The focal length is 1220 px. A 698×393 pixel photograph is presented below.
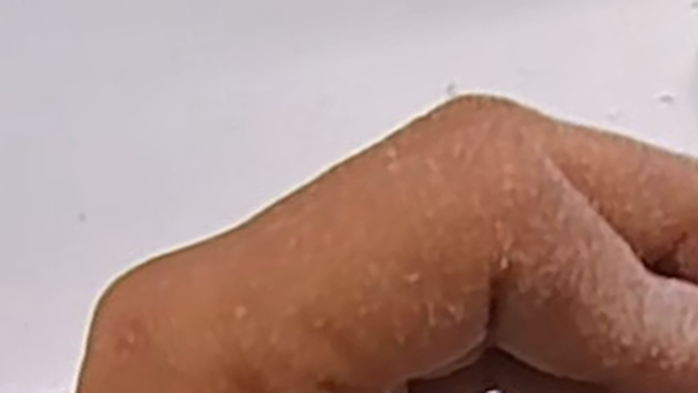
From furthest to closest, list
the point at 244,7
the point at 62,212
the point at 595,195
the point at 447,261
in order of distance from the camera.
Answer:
1. the point at 244,7
2. the point at 62,212
3. the point at 595,195
4. the point at 447,261

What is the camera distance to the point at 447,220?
0.137 meters

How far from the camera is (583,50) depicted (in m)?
0.312

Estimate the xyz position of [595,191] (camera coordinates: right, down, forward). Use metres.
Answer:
(0.032, -0.001, 0.161)

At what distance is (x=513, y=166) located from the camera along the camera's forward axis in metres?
0.138

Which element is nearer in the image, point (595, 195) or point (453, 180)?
point (453, 180)

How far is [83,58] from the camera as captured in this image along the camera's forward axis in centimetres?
31.5

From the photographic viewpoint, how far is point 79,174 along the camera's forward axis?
29.8 centimetres

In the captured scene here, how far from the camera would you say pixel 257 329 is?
0.141m

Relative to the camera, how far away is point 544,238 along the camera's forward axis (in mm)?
138

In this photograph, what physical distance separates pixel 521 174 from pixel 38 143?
191mm

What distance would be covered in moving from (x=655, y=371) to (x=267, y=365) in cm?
4.6

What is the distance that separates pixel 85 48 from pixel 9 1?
27 mm

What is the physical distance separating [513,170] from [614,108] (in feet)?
0.562

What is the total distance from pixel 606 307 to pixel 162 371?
0.052 metres

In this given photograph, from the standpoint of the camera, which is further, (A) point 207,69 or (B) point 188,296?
(A) point 207,69

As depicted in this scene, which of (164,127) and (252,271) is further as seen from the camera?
(164,127)

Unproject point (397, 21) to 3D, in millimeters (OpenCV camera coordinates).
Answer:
(13, -46, 319)

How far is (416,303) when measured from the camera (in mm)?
138

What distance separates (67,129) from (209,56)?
4.2 centimetres

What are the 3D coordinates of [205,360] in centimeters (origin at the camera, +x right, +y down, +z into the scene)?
(-1.7, 1.9, 14.1)

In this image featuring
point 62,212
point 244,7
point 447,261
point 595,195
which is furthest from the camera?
point 244,7

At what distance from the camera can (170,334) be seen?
0.467ft
